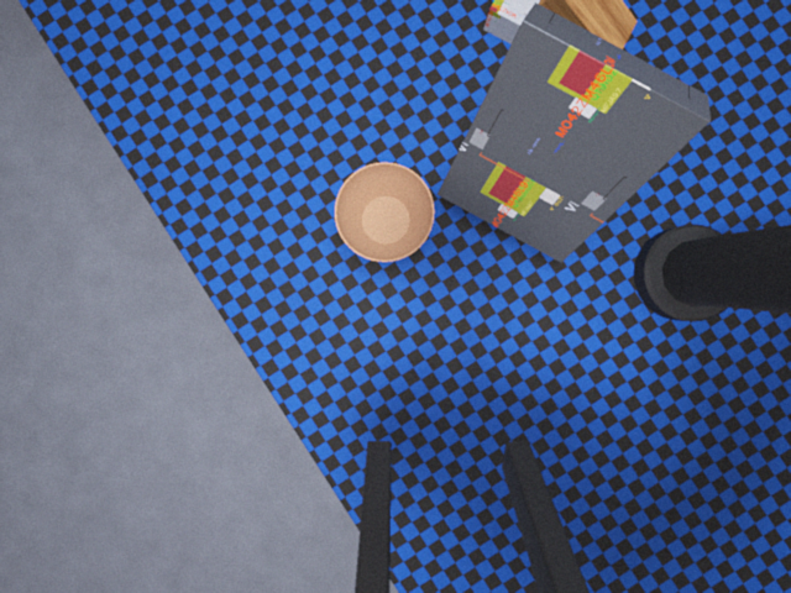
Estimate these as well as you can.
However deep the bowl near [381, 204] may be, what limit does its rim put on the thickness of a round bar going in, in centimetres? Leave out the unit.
8
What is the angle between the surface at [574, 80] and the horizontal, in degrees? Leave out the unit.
56
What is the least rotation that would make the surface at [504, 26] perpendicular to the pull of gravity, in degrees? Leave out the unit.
90
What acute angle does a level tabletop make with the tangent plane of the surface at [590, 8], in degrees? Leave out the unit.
28
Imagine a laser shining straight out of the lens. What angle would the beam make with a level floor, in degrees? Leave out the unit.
89
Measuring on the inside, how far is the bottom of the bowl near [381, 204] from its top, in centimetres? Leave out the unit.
3
